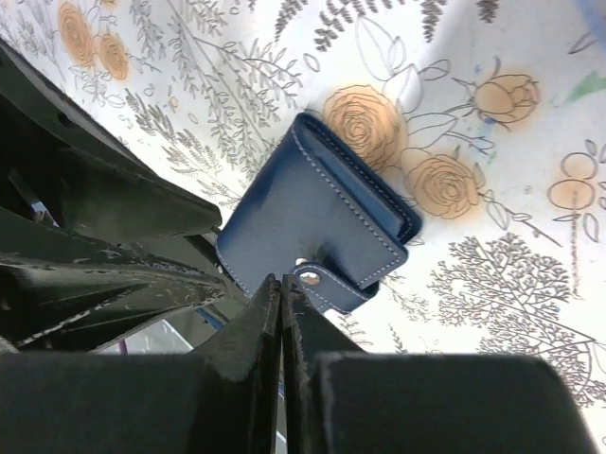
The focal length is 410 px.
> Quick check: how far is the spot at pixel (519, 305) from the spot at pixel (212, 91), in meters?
0.177
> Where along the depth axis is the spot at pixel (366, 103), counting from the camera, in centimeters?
16.8
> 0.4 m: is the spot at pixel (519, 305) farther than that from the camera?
Nope
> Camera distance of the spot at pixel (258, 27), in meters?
0.181
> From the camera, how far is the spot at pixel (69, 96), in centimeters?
30.5
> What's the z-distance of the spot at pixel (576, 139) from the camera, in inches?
5.2
